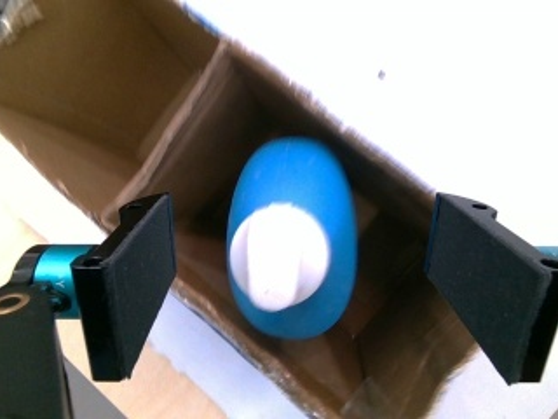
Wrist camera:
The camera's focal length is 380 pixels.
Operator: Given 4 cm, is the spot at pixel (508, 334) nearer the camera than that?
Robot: No.
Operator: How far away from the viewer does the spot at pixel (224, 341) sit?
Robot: 33 cm.
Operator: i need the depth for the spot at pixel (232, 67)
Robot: 17 cm.
